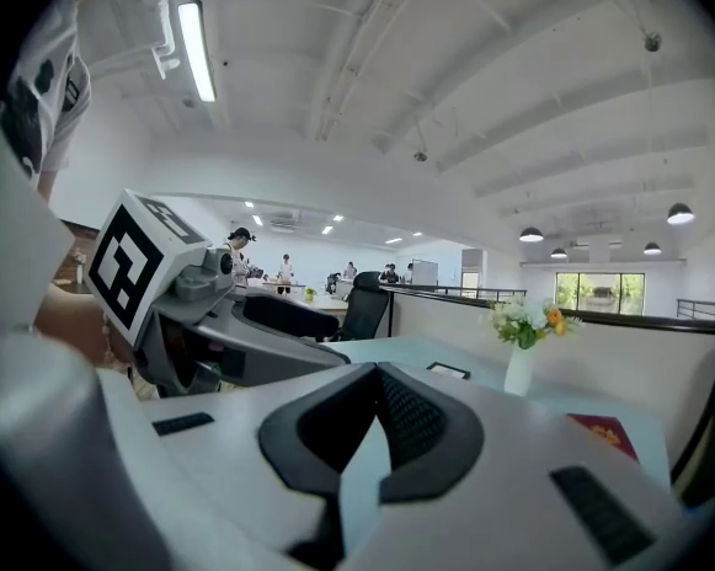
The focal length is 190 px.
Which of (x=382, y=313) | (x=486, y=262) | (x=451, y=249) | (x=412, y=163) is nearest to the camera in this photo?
(x=382, y=313)

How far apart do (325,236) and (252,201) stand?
3026mm

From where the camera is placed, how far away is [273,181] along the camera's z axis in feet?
8.39

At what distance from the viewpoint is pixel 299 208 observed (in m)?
2.85

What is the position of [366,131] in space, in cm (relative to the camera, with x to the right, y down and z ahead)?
(8.8, -262.4, 258.9)

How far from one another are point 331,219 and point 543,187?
18.490 ft

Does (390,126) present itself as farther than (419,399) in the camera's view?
Yes

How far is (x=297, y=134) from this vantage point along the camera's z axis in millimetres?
2561

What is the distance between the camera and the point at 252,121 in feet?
7.20

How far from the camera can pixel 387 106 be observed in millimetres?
2030

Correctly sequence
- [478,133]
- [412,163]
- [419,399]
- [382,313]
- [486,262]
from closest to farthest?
[419,399]
[382,313]
[478,133]
[412,163]
[486,262]

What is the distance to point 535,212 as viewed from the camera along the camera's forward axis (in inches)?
136.23

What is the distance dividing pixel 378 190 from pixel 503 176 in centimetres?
300.3

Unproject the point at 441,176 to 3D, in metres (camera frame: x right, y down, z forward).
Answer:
(1.876, -2.492, 3.584)

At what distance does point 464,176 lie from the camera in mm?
3460

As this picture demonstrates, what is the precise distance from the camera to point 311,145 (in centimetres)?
267.1

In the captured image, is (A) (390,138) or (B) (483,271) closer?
(A) (390,138)

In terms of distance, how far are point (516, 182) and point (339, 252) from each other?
16.626 feet

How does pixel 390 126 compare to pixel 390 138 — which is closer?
pixel 390 126

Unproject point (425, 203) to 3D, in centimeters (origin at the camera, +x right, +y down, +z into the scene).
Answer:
(139.8, -171.6, 351.4)

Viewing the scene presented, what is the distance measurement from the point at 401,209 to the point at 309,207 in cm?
172.8

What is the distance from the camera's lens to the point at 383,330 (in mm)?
1550

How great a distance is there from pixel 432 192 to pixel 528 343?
158.80 inches
